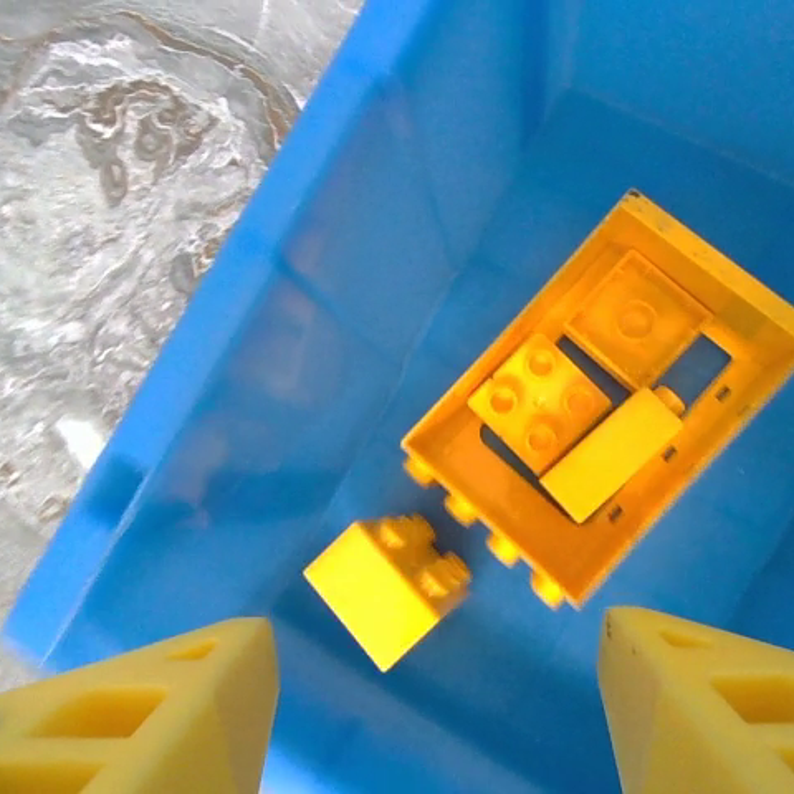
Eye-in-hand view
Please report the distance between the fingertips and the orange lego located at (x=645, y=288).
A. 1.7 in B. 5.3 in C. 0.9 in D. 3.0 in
B.
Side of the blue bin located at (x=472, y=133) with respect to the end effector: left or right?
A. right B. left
A.
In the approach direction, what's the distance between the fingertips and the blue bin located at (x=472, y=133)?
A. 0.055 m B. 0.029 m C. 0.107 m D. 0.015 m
C.
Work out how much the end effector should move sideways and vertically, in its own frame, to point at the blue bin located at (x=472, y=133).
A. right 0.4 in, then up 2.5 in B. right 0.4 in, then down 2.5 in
A.
